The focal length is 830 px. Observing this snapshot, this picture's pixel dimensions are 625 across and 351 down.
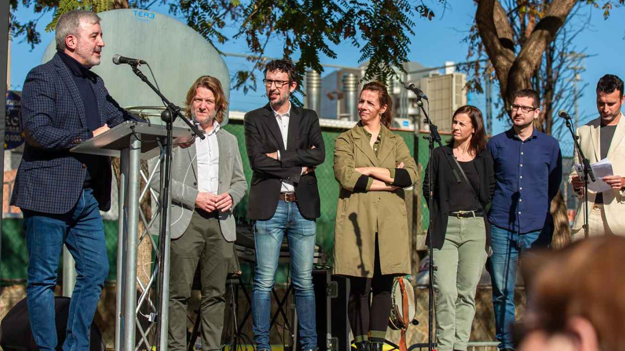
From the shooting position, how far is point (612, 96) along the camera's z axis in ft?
21.0

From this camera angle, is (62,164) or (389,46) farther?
(389,46)

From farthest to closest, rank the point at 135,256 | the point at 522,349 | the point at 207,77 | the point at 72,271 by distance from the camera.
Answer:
1. the point at 72,271
2. the point at 207,77
3. the point at 135,256
4. the point at 522,349

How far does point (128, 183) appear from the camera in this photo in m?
4.72

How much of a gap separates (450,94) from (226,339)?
15.6m

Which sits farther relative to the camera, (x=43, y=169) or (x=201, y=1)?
(x=201, y=1)

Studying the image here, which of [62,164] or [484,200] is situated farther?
[484,200]

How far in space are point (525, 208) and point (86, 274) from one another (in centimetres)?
348

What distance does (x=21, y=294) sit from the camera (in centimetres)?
902

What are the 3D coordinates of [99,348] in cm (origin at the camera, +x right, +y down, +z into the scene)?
(-158, 129, 625)

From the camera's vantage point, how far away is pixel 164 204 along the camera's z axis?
4736 millimetres

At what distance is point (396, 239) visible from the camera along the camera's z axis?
20.8 feet

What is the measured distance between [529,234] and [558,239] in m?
3.08

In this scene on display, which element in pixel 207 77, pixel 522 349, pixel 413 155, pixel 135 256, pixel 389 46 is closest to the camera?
pixel 522 349

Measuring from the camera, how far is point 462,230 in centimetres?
653

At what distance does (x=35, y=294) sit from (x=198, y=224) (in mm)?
1450

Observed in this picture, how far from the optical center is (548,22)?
31.5 feet

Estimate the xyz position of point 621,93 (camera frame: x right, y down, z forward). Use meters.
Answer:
(2.42, -0.64, 6.44)

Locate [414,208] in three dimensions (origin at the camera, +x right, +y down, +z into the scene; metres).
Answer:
(1.27, 0.42, 10.34)

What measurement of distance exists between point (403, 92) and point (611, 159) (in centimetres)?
1987

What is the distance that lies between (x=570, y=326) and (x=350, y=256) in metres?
5.14

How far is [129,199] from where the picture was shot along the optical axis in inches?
185

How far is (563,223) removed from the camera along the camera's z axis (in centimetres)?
958
